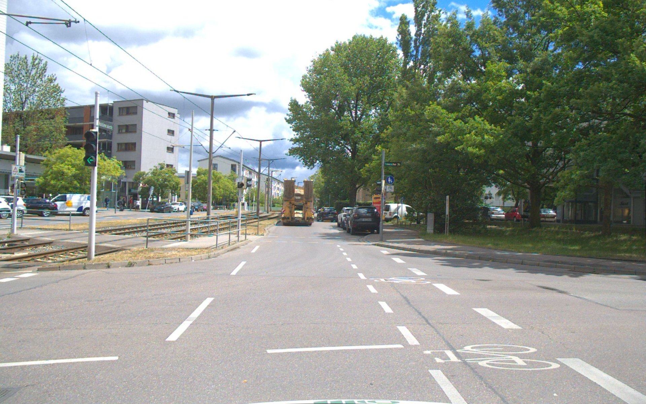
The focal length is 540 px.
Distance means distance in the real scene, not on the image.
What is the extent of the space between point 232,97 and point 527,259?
101ft

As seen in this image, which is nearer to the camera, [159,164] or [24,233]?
[24,233]

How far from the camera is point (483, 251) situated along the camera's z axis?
19.2m

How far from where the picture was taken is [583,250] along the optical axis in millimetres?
18957

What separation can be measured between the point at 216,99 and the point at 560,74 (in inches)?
1070

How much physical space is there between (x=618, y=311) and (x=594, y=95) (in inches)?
457

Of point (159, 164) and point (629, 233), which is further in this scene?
point (159, 164)

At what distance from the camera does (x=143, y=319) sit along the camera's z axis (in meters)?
7.31

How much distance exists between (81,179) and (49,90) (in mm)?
28987

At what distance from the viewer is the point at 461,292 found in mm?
10294

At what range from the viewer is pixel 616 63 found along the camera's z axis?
56.8ft

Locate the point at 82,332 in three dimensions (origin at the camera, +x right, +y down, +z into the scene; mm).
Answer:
(-2987, 1543, 6601)

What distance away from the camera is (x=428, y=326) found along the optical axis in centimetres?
726

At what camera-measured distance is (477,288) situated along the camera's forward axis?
11.0 meters

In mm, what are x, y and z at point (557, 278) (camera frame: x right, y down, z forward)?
(5479, 1809, 12974)

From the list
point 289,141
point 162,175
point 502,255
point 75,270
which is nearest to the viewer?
point 75,270

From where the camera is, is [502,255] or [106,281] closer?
[106,281]

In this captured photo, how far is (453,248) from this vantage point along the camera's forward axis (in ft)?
66.0

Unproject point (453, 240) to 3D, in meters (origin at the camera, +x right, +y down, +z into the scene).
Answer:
(5.59, 1.78, 24.31)

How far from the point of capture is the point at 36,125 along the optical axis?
77330 mm

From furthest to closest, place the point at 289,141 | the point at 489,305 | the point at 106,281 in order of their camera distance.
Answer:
the point at 289,141, the point at 106,281, the point at 489,305

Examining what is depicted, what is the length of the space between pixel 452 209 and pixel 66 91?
6521cm

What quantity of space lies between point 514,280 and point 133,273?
860 cm
